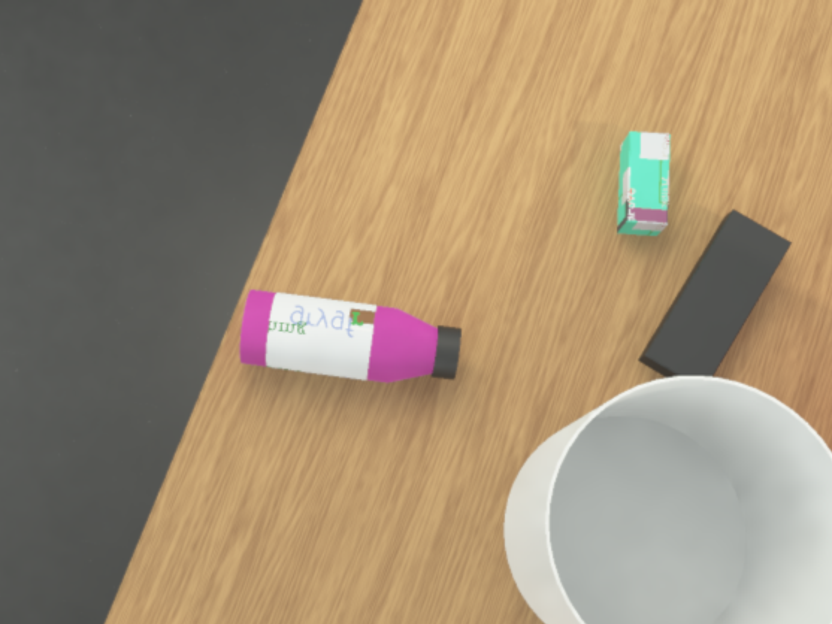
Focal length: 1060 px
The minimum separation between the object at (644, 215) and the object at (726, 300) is 2.8 cm.
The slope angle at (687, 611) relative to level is 0 deg.
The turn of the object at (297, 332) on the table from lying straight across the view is 7 deg.
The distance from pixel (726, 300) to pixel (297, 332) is 24.7 cm.
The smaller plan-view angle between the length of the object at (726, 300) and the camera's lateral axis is 58 deg.
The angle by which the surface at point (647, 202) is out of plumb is 90 deg.
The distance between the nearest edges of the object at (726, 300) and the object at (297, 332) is 10.6 cm.
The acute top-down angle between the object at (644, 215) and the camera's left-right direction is 86 deg.
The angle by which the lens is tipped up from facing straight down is 13 deg.
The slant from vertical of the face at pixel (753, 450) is 0 deg.
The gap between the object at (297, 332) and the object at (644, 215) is 11.5 cm.
